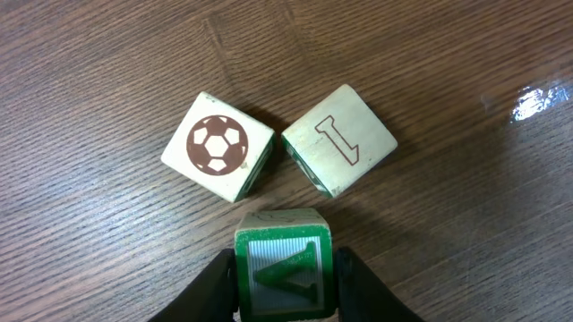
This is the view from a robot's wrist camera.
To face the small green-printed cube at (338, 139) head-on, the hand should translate 2 centimetres right and 3 centimetres up.
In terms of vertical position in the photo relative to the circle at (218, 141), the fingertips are further down.
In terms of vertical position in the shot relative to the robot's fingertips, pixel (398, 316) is further down.
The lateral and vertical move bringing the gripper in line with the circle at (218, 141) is 2 centimetres left and 3 centimetres up.
